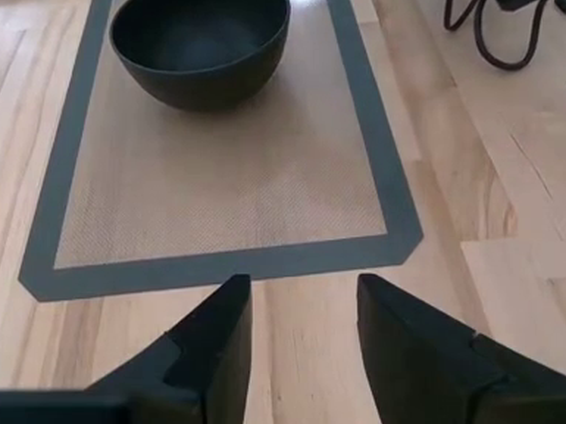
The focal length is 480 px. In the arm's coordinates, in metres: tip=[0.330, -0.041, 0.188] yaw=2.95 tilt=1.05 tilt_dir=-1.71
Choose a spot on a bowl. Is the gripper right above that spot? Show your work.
Bowl: pixel (202, 36)
Going straight down, the gripper lands: below the image
Error right in the image ≈ -0.085 m
Error up in the image ≈ 0.368 m
Image right, in the arm's axes = (cos(yaw), sin(yaw)) = (cos(2.95), sin(2.95)) = (-0.982, 0.190)
Image up, in the arm's axes = (-sin(yaw), cos(yaw)) = (-0.190, -0.982)
Move = error right × image right + error up × image up = -0.085 × (-0.982, 0.190) + 0.368 × (-0.190, -0.982) = (0.014, -0.378) m
Goal = tip + move = (0.330, -0.041) + (0.014, -0.378) = (0.344, -0.419) m
Length of the move = √(0.014² + (-0.378)²) = 0.378 m
Lined up (within 0.02 m)? 0.378 ≥ 0.02, so no
